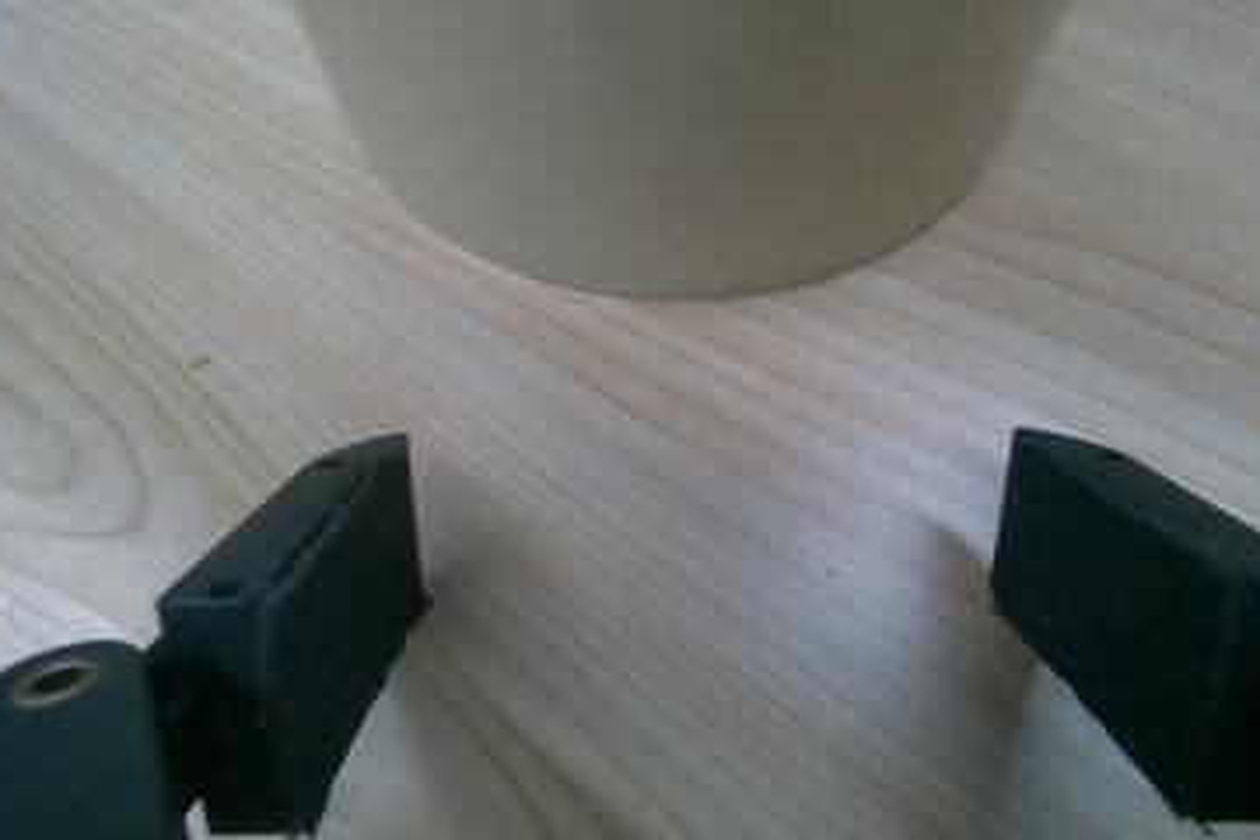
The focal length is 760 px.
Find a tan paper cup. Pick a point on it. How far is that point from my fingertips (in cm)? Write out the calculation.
Where the fingertips would meet: at (702, 464), depth ≈ 11.2 cm
Tan paper cup: at (652, 148), depth ≈ 10.0 cm
Forward = object depth - fingertip depth = 10.0 - 11.2 = -1.2 cm
Right of the fingertips ≈ -0.7 cm
Down from the fingertips ≈ -4.2 cm
Straight-line distance = √(forward² + right² + down²) = √((-1.2)² + (-0.7)² + (-4.2)²) = 4.4 cm
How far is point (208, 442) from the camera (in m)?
0.113
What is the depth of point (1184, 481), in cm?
11.0
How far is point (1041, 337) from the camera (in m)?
0.123
